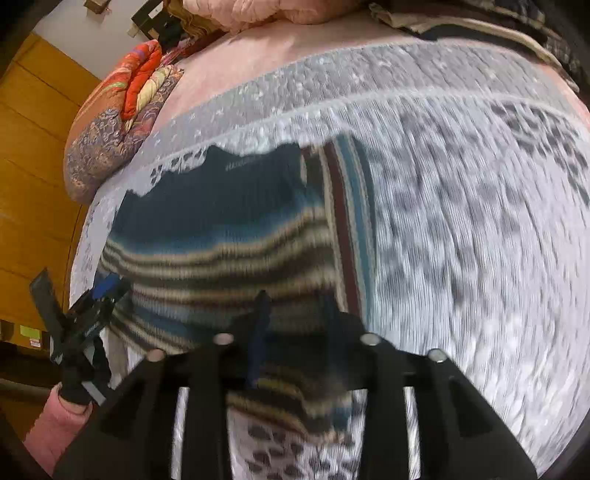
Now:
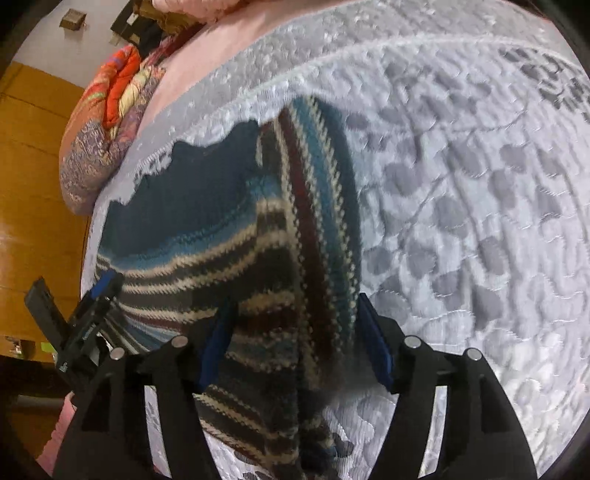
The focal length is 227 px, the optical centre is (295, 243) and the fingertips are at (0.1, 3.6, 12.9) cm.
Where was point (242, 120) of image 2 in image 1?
[279, 139]
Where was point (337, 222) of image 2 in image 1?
[367, 228]
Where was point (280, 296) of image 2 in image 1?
[322, 282]
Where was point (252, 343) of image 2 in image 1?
[292, 325]
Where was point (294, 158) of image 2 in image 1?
[336, 181]
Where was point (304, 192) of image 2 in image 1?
[343, 206]
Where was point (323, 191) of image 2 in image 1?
[357, 206]
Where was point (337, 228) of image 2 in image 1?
[367, 233]
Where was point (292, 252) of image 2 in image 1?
[333, 247]
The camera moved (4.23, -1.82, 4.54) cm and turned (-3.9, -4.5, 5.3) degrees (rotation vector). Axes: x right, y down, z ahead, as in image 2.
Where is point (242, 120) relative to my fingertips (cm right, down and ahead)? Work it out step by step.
In image 1: (279, 139)
Lens distortion: too large to triangulate
Depth by eye ≈ 21.8 cm
Right of the camera ≈ -5.9 cm
Down from the camera ≈ -13.5 cm
Offset = (right, down, depth) - fingertips = (-5.9, -13.5, 21.8) - (0.1, 3.6, 12.9) = (-6.0, -17.1, 8.9) cm
Between the fingers? no
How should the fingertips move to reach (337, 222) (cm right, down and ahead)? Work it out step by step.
In image 1: (367, 228)
Lens distortion: small
Corrected for the turn = (367, 228) rotated by (3.9, 4.5, -5.3) degrees = (385, 204)
Disparity in x = 385 - 337 = 48 px
Pixels from centre = 385 - 295 = 90 px
Depth = (focal length · move right - pixels from centre · move ahead) / disparity = (227 · 4.23 - 90 · 4.54) / 48 = (960.21 - 408.6) / 48 = 551.61 / 48 = 11.5 cm
Right of the camera = (x - centre x) · depth / focal length = (337 - 295) · 11.5 / 227 = 2.1 cm
Down from the camera = (y - centre y) · depth / focal length = (222 - 243) · 11.5 / 227 = -1.1 cm
Offset = (right, down, depth) - fingertips = (2.1, -1.1, 11.5) - (0.1, 3.6, 12.9) = (2.0, -4.7, -1.4) cm
Between the fingers? no
